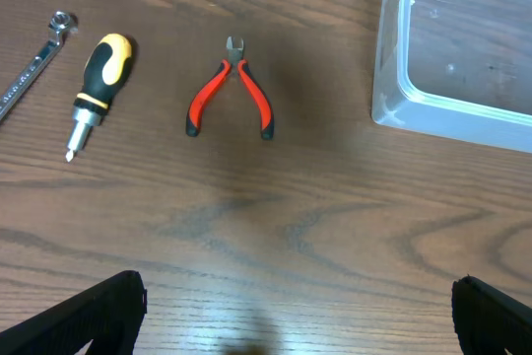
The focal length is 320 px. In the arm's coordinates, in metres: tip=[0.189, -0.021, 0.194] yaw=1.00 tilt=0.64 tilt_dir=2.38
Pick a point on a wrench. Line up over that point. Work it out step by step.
Wrench: pixel (63, 25)
Going straight down, the gripper lands at: (267, 252)
Gap right in the picture ≈ -0.195 m
Gap up in the picture ≈ 0.204 m
Picture right, in the arm's axes = (cos(yaw), sin(yaw)) = (cos(1.00), sin(1.00)) = (0.540, 0.841)
Picture up, in the arm's axes = (-sin(yaw), cos(yaw)) = (-0.841, 0.540)
Move = gap right × picture right + gap up × picture up = -0.195 × (0.540, 0.841) + 0.204 × (-0.841, 0.540) = (-0.277, -0.054) m
Goal = tip + move = (0.189, -0.021) + (-0.277, -0.054) = (-0.088, -0.075) m
Length of the move = √((-0.277)² + (-0.054)²) = 0.282 m
Lined up to begin with (within 0.02 m)? 0.282 ≥ 0.02, so no
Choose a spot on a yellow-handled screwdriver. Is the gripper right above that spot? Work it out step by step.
Yellow-handled screwdriver: pixel (108, 64)
Going straight down, the gripper lands at: (267, 252)
Gap right in the picture ≈ -0.144 m
Gap up in the picture ≈ 0.159 m
Picture right, in the arm's axes = (cos(yaw), sin(yaw)) = (cos(1.00), sin(1.00)) = (0.540, 0.841)
Picture up, in the arm's axes = (-sin(yaw), cos(yaw)) = (-0.841, 0.540)
Move = gap right × picture right + gap up × picture up = -0.144 × (0.540, 0.841) + 0.159 × (-0.841, 0.540) = (-0.211, -0.035) m
Goal = tip + move = (0.189, -0.021) + (-0.211, -0.035) = (-0.022, -0.056) m
Length of the move = √((-0.211)² + (-0.035)²) = 0.214 m
Lined up (within 0.02 m)? 0.214 ≥ 0.02, so no
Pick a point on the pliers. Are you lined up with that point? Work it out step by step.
Pliers: pixel (235, 60)
Going straight down, the gripper lands at: (267, 252)
Gap right in the picture ≈ -0.038 m
Gap up in the picture ≈ 0.186 m
Picture right, in the arm's axes = (cos(yaw), sin(yaw)) = (cos(1.00), sin(1.00)) = (0.540, 0.841)
Picture up, in the arm's axes = (-sin(yaw), cos(yaw)) = (-0.841, 0.540)
Move = gap right × picture right + gap up × picture up = -0.038 × (0.540, 0.841) + 0.186 × (-0.841, 0.540) = (-0.177, 0.068) m
Goal = tip + move = (0.189, -0.021) + (-0.177, 0.068) = (0.012, 0.047) m
Length of the move = √((-0.177)² + 0.068²) = 0.190 m
Lined up (within 0.02 m)? 0.190 ≥ 0.02, so no
